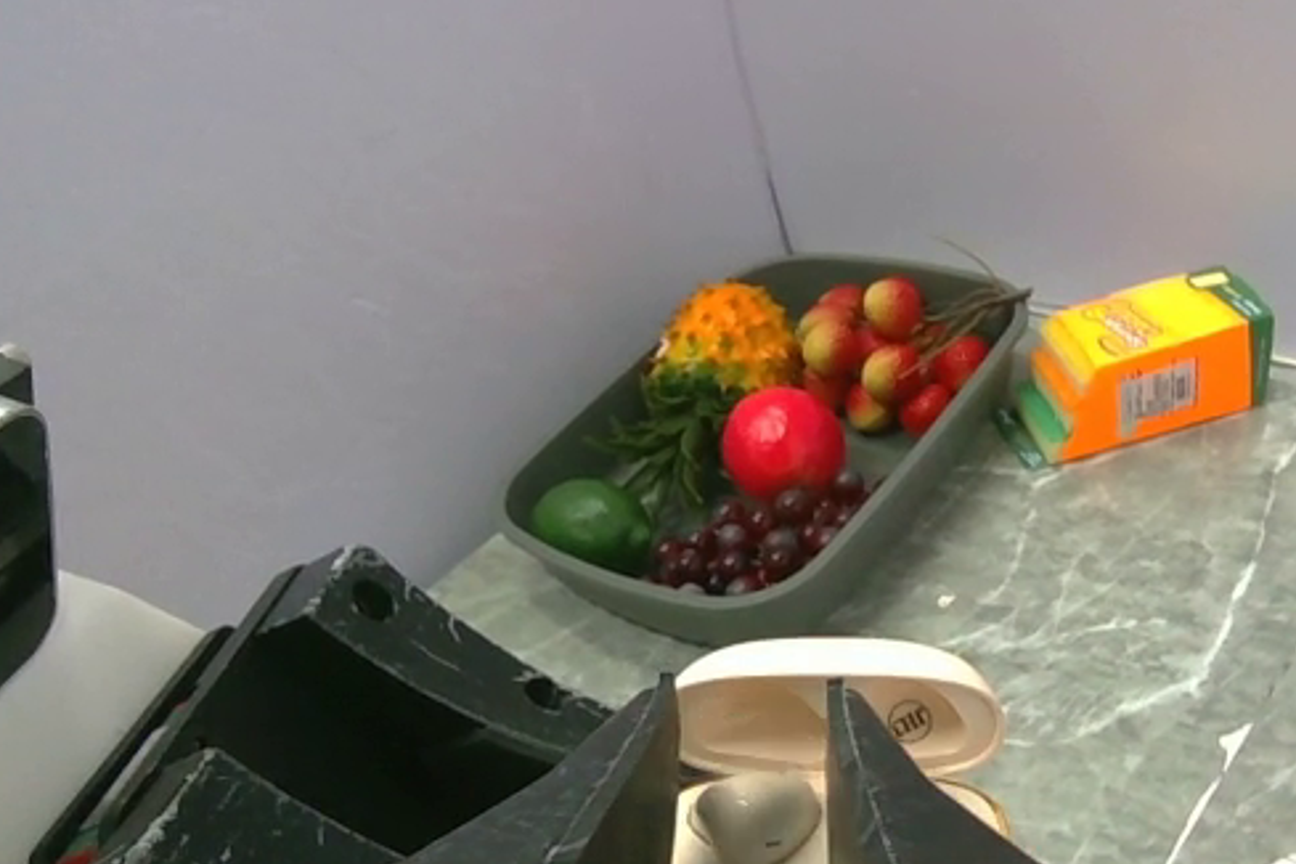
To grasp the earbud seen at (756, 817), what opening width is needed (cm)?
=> It's about 1.7 centimeters across.
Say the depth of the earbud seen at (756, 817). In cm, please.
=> Roughly 15.7 centimeters from the viewpoint.
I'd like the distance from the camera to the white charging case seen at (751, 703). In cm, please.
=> The camera is 16.2 centimeters from the white charging case seen at (751, 703).
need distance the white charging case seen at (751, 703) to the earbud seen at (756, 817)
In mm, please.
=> Estimated: 17 millimeters.
